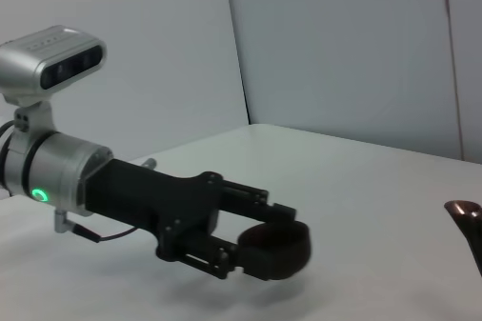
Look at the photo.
**Can I get the width of the teacup located at (x=277, y=254)? In centimeters, please. Number only.**
5.3

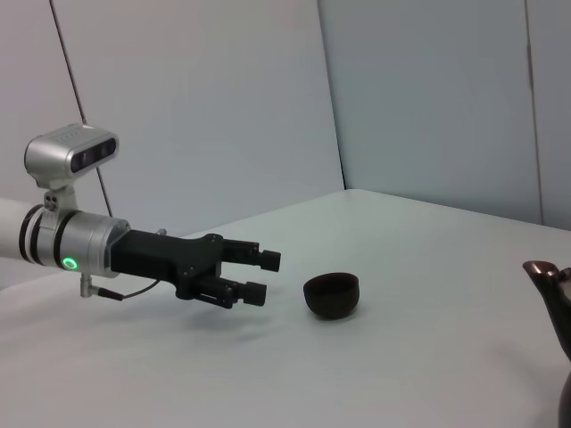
**Can I get the width of the cup located at (x=332, y=295)? In centimeters, please. Number only.**
4.9

